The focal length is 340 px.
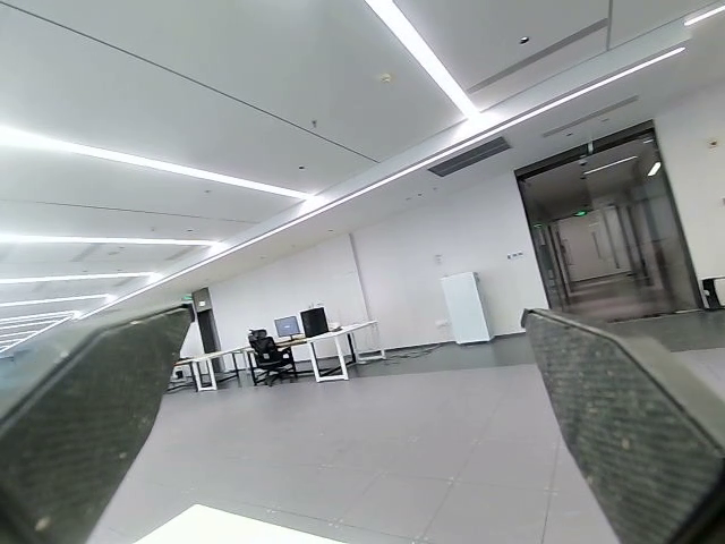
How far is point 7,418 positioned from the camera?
0.148 ft

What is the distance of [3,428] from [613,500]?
0.313 feet

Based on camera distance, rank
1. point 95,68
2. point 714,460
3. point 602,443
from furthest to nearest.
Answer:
point 95,68 > point 602,443 > point 714,460

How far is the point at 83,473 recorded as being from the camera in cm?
5.7

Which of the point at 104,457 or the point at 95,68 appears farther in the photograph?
the point at 95,68

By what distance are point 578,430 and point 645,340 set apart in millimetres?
23

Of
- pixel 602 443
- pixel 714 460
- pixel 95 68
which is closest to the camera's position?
pixel 714 460

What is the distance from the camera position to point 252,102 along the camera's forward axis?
242.4 cm

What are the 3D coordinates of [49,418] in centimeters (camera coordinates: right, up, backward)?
(-4.6, -1.9, -5.1)

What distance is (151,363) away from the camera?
0.08m

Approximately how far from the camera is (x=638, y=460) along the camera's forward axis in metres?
0.06

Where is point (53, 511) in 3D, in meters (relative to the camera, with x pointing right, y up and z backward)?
(-0.047, -0.034, -0.051)

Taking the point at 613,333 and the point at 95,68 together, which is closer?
the point at 613,333

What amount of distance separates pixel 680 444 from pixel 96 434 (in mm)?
92

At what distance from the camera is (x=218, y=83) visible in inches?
85.57

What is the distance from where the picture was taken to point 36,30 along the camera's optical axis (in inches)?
60.36

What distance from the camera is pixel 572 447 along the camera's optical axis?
73 millimetres

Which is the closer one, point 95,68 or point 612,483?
point 612,483

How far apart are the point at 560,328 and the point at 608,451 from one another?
25 millimetres

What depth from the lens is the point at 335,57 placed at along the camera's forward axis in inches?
86.92

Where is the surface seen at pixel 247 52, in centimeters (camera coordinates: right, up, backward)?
(-66.3, 139.7, -200.9)

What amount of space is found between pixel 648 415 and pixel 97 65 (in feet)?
8.50

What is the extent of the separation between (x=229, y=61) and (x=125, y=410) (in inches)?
99.34
